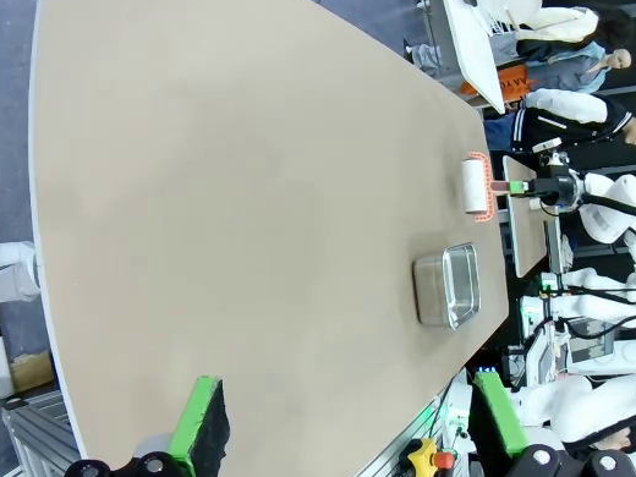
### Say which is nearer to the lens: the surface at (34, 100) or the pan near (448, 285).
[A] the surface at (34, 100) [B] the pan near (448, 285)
[A]

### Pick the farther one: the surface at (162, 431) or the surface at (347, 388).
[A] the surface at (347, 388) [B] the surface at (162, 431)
[A]

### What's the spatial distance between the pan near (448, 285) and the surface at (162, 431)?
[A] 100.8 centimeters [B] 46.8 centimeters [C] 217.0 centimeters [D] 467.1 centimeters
[B]

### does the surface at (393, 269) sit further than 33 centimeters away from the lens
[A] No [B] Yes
[B]

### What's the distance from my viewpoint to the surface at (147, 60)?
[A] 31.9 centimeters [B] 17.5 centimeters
[A]

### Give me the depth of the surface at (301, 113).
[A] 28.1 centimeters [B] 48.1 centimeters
[B]

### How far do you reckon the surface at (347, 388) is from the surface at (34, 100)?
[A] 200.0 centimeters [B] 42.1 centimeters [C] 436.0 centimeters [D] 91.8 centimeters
[B]

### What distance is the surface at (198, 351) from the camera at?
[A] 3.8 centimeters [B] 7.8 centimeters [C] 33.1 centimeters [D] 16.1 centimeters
[C]

